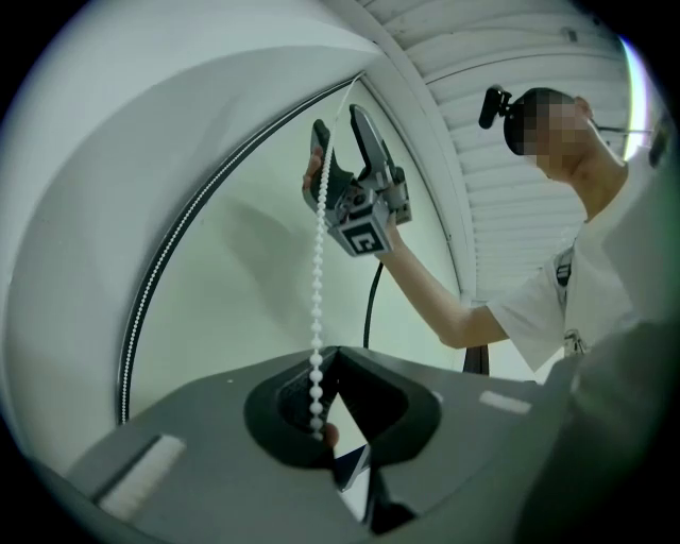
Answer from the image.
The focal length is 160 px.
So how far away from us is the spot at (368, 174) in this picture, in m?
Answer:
~0.195m.
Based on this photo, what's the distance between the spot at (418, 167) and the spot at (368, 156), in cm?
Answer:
~110.7cm.
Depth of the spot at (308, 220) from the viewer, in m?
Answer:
~0.338m.
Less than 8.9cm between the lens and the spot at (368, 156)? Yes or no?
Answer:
No.
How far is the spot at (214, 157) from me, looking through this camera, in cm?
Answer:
~21.3cm.
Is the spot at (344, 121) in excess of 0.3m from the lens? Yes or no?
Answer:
Yes.
